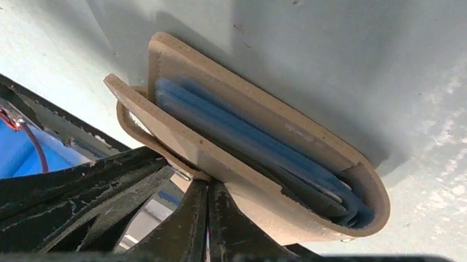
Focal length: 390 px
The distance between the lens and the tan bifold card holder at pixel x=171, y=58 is 94 millimetres.
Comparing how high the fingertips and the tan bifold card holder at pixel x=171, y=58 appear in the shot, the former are lower.
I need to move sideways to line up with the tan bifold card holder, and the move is 9 millimetres to the left.
